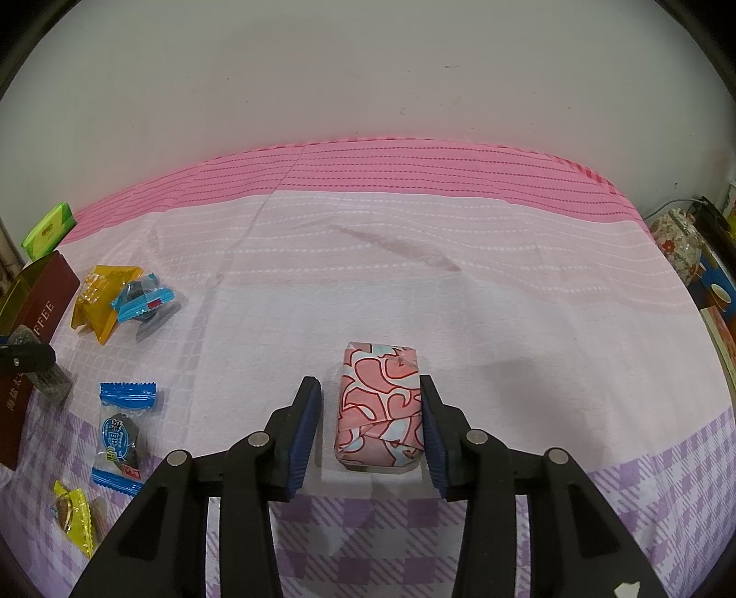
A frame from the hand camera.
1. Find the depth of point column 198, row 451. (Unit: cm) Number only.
10.8
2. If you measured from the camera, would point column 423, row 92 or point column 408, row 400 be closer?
point column 408, row 400
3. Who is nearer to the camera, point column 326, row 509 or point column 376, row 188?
point column 326, row 509
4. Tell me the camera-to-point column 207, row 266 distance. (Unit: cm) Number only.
19.0
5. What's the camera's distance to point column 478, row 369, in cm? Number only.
13.3
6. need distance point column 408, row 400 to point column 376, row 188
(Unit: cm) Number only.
21.2
